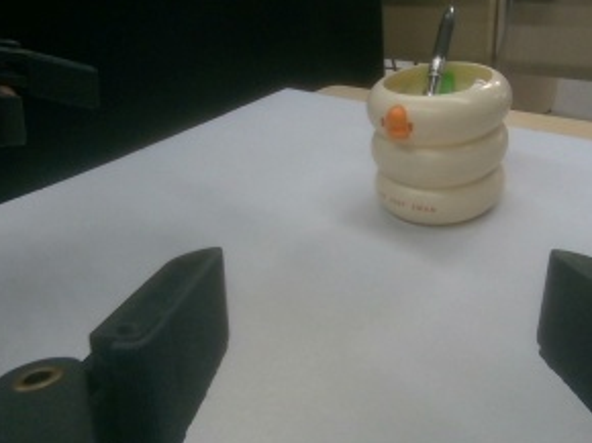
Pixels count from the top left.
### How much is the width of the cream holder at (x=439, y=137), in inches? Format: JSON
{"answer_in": 3.8}

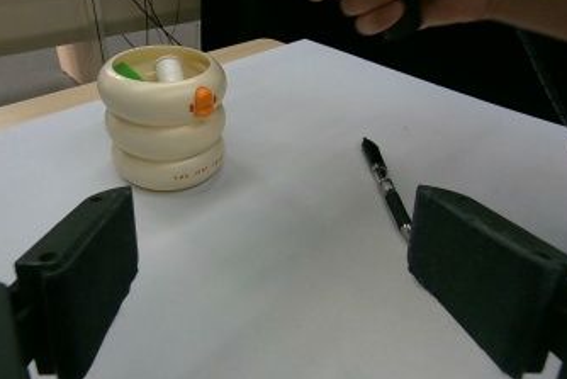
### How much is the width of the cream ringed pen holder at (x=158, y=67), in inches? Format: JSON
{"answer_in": 3.8}

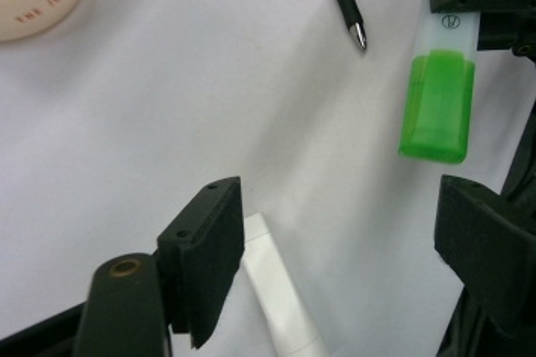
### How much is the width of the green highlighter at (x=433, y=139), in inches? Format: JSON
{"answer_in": 1.0}

